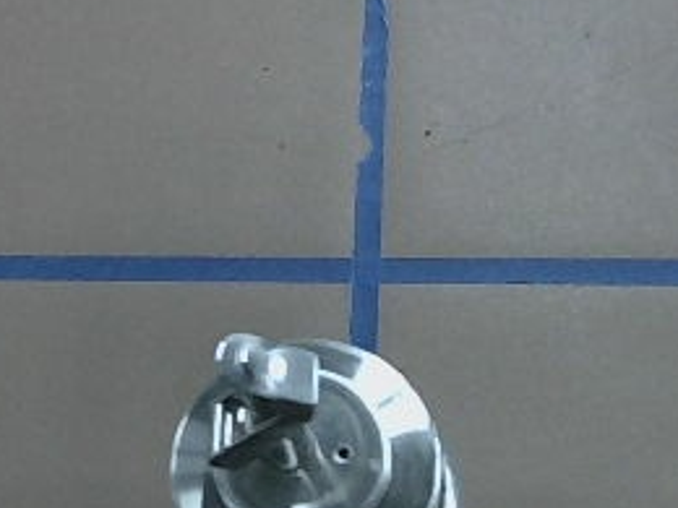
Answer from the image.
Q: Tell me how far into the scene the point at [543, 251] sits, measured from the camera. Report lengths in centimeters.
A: 42.8 centimeters
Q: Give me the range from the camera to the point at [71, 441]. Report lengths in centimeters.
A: 40.3 centimeters
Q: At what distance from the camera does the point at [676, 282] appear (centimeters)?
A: 41.9 centimeters
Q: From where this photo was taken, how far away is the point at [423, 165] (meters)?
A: 0.446 meters
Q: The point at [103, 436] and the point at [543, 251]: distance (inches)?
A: 6.5 inches
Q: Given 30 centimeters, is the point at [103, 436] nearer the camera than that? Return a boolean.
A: False
